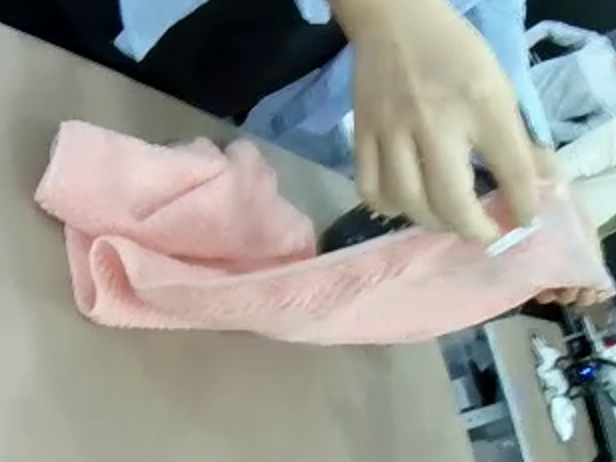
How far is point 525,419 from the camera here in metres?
2.007

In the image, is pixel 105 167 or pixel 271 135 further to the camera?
pixel 271 135

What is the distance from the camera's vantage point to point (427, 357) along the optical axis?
115.3cm

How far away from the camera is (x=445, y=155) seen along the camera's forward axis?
396 mm

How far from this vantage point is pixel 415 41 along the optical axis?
406mm

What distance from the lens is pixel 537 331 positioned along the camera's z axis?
100.99 inches

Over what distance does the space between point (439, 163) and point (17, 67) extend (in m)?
0.388

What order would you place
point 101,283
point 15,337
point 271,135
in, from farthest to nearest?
1. point 271,135
2. point 101,283
3. point 15,337

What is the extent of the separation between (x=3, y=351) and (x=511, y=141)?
35.4cm

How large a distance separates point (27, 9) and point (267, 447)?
1.623 ft

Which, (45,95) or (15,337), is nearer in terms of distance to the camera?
(15,337)

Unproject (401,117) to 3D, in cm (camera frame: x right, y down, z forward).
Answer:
(5.3, -6.5, 40.5)

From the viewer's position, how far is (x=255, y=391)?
2.298ft

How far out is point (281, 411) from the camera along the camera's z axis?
0.724 meters

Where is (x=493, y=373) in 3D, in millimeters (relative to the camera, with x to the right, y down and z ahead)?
(582, 433, 2183)

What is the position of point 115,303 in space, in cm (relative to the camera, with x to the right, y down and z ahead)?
(-15.0, 5.5, 54.8)

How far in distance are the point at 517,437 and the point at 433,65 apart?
1.741 metres

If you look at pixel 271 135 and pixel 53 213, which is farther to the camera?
pixel 271 135

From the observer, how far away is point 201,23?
0.743 meters

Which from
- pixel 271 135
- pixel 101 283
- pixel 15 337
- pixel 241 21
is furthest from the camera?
pixel 271 135

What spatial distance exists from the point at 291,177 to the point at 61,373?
52.7 centimetres

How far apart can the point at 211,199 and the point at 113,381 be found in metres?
0.198

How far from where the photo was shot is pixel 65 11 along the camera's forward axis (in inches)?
25.44
